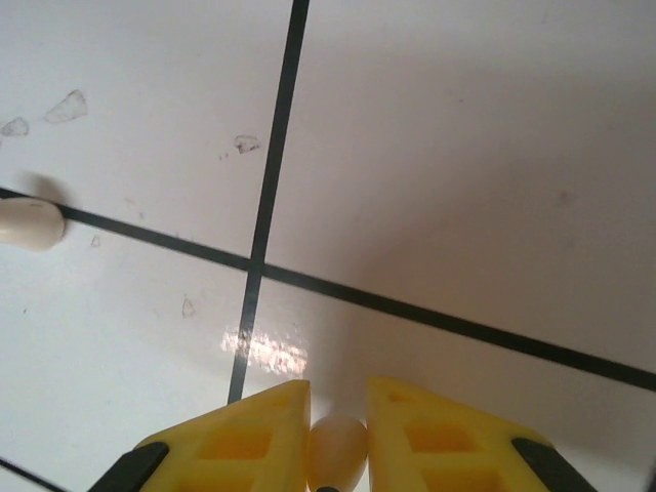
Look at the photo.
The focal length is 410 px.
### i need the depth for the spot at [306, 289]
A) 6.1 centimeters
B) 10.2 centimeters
B)

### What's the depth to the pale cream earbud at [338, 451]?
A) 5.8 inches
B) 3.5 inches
B)

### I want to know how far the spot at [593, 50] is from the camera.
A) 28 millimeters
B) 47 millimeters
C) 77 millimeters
C)

